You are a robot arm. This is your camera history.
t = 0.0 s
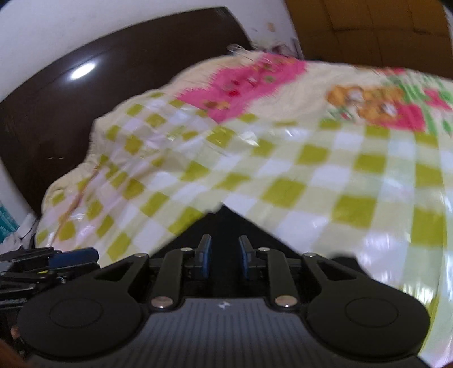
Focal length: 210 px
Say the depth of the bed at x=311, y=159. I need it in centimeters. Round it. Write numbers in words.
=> Thirty-five centimetres
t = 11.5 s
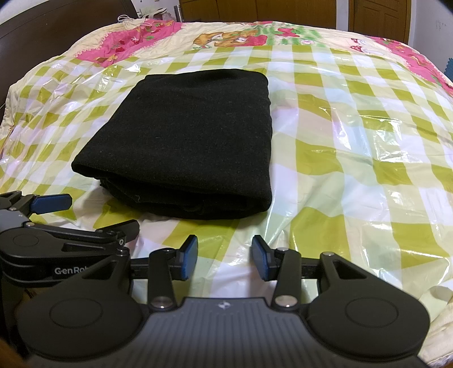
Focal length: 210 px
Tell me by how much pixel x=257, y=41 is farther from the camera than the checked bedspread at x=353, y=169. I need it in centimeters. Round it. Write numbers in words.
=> Thirty-five centimetres
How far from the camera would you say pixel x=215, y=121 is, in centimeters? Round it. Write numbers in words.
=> Twenty-three centimetres
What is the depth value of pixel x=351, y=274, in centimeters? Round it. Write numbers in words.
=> Seven centimetres
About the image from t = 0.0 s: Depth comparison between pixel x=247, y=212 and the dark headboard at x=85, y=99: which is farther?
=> The dark headboard at x=85, y=99
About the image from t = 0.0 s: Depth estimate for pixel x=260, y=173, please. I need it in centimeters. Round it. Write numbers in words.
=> Thirty-eight centimetres
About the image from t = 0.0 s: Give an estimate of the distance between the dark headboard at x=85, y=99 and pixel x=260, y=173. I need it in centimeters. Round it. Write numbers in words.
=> Eighty-one centimetres
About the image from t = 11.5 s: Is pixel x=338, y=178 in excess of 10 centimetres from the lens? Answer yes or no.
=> Yes
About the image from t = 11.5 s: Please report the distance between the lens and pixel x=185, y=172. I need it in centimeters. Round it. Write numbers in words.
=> Seventeen centimetres
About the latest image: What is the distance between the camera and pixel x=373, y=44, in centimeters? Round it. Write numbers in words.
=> Fifty-four centimetres
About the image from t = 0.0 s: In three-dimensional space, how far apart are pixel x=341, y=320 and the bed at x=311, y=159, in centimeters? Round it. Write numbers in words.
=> Thirty-five centimetres
